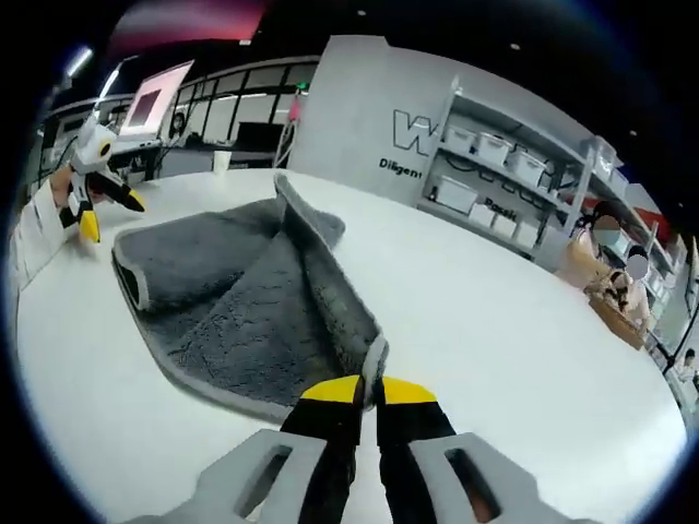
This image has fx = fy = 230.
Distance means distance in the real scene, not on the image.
- distance from the spot at (331, 161) to the spot at (548, 260): 8.1 ft.
- the spot at (306, 98) depth from viewpoint: 7.2 ft.
- range to the spot at (551, 355): 0.8 ft.
- greater camera distance (the spot at (517, 340), the spot at (525, 370)): The spot at (517, 340).
- proximity winner the spot at (548, 260) vs the spot at (331, 161): The spot at (548, 260).
